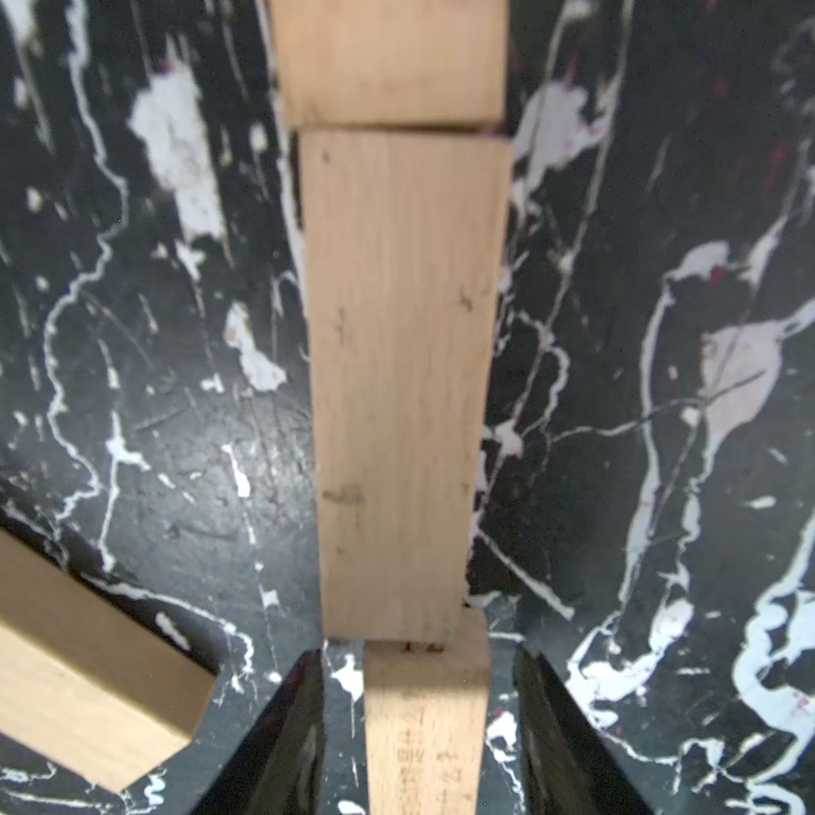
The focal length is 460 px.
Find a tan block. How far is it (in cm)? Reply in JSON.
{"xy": [422, 741], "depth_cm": 8.8}
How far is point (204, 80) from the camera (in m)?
0.06
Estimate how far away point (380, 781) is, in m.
0.09
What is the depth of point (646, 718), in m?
0.11
